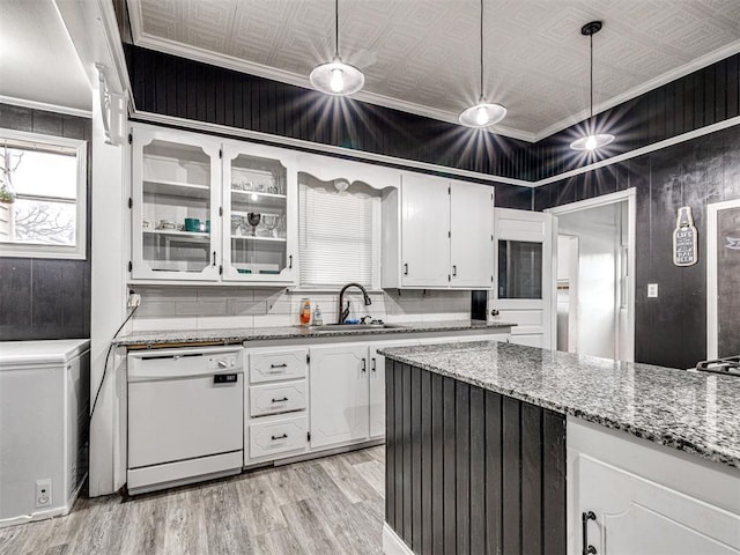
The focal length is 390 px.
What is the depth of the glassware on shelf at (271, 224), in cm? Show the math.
Opposite edges: (270, 214), (270, 237)
Physical span ≈ 18.1 cm
Apparent span = 237 − 214 = 23 px
Depth = focal length × physical span ÷ apparent span = 390 × 18.1 ÷ 23 = 306.9 cm
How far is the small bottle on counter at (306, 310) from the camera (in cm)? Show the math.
Opposite edges: (307, 298), (304, 326)
Physical span ≈ 23.3 cm
Apparent span = √((307 − 304)² + (326 − 298)²) = 28 px
Depth = focal length × physical span ÷ apparent span = 390 × 23.3 ÷ 28 = 324.5 cm
